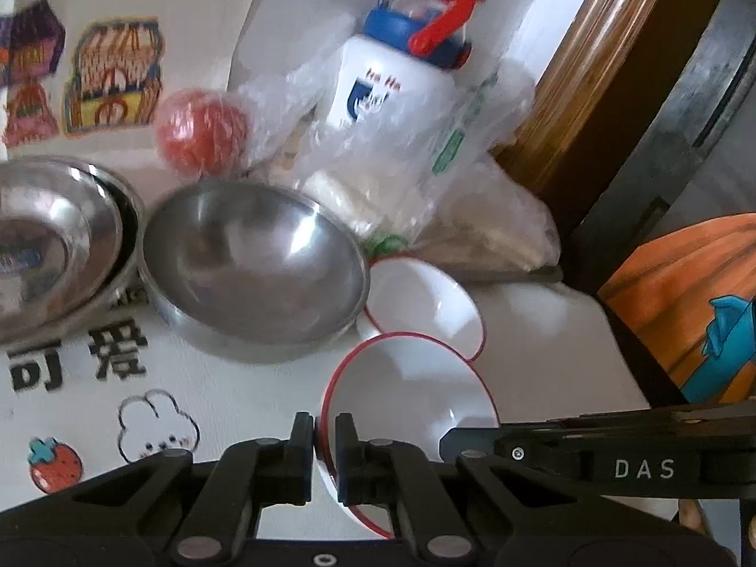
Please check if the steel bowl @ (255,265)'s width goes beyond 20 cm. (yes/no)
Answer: no
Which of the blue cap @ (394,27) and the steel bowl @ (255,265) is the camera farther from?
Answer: Looks like the blue cap.
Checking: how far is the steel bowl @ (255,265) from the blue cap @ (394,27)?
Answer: 23.6 cm or so.
